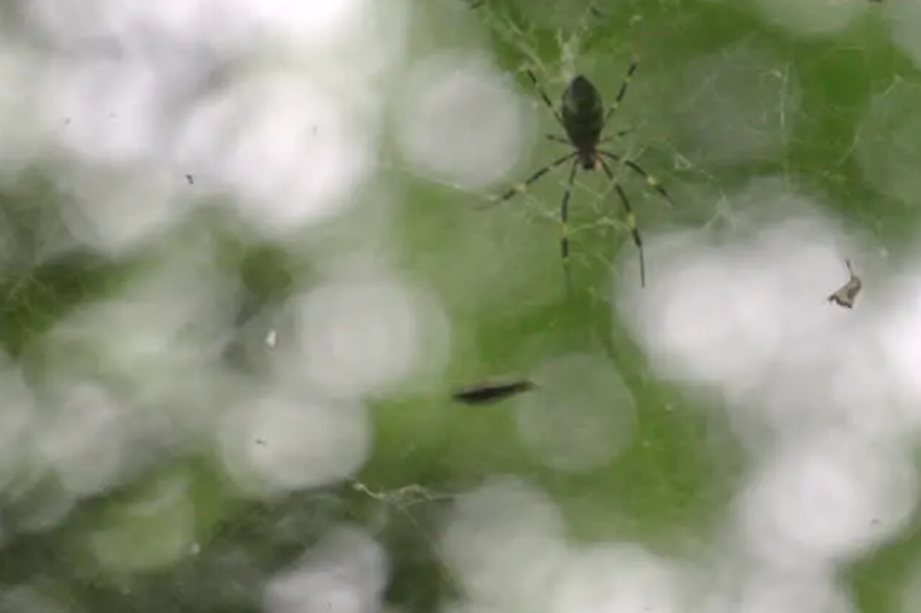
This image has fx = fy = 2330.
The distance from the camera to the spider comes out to 403mm.
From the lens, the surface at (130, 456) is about 405mm away.
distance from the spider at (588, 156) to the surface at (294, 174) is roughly 52mm
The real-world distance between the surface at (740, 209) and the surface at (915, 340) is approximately 38mm.
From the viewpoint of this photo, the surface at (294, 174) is 406mm away.
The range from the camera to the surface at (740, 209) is 405mm.
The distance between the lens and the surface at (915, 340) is 404mm.
